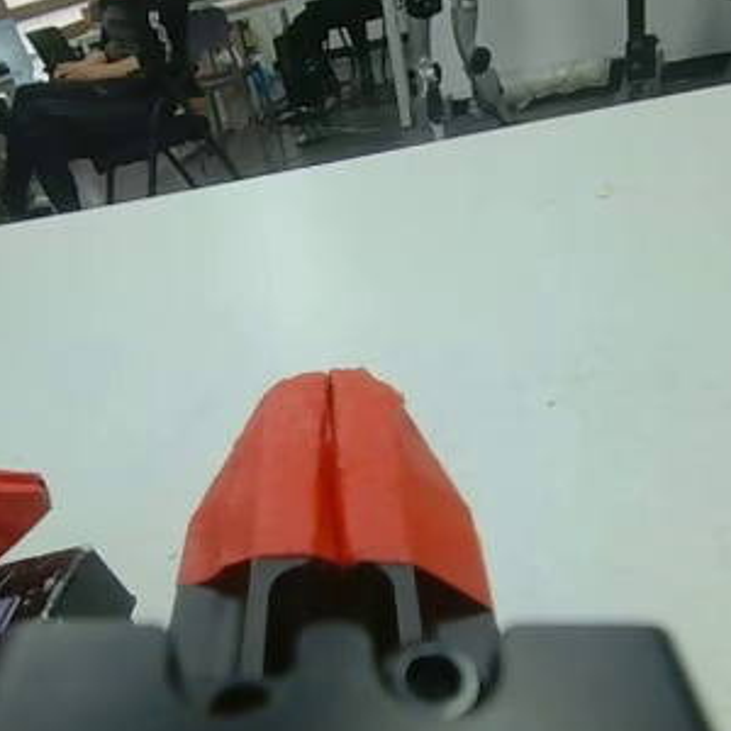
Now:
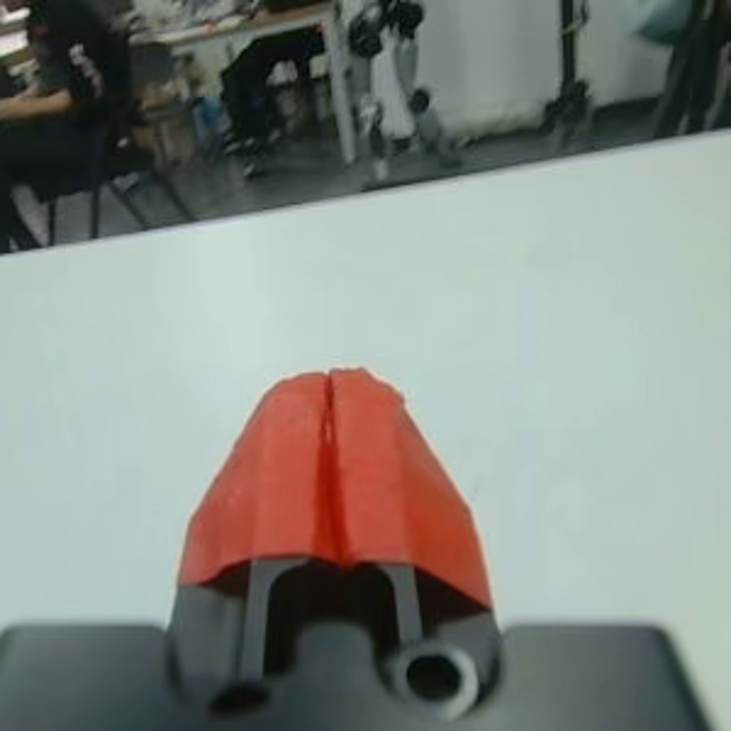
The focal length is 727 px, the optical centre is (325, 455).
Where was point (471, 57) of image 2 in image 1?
[533, 16]
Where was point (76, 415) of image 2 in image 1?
[132, 360]
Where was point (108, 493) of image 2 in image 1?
[162, 430]
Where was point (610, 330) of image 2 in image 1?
[669, 271]
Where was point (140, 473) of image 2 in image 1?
[193, 412]
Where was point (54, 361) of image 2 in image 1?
[111, 312]
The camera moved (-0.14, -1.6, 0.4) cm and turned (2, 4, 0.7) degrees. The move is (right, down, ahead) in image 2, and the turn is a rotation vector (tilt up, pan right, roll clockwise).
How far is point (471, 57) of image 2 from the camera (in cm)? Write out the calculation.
Match in image 1: (533, 16)
Lens distortion: small
Without the rotation = (533, 16) rotated by (-2, -4, -0.7) degrees = (471, 55)
Shift in y = 55 - 57 = -2 px, too small to triangulate
Depth by eye ≈ 308.3 cm
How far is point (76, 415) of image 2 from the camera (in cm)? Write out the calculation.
Match in image 1: (132, 360)
Lens distortion: small
Without the rotation = (132, 360) rotated by (-2, -4, -0.7) degrees = (76, 387)
Shift in y = 387 - 415 = -28 px
Pixels from centre = 387 - 455 = -68 px
Depth = (focal length · move down - pixels from centre · move ahead) / shift = (727 · (-1.6) - (-68) · 0.4) / (-28) = (-1163.2 - (-27.2)) / (-28) = -1136 / (-28) = 40.6 cm
